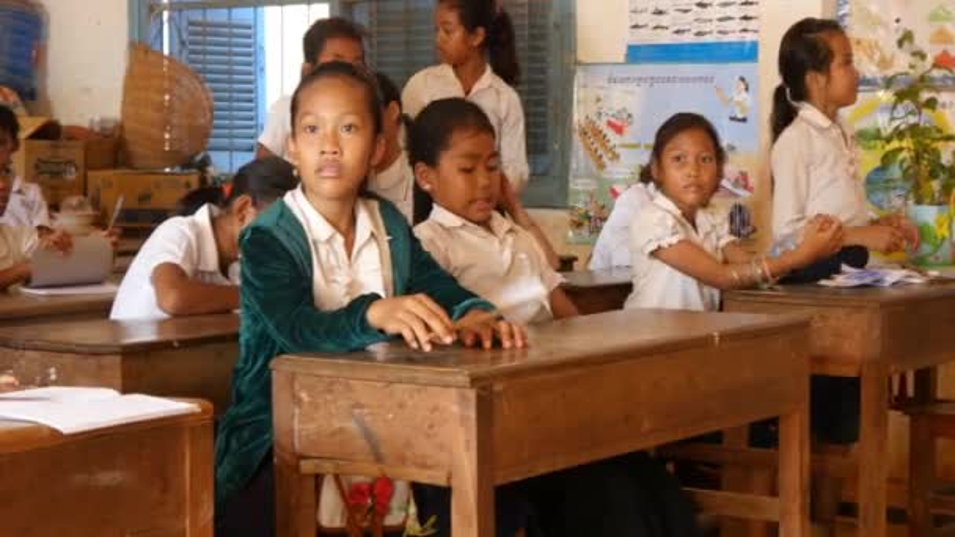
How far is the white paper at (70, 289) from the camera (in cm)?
420.3
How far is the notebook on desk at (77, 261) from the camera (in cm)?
435.5
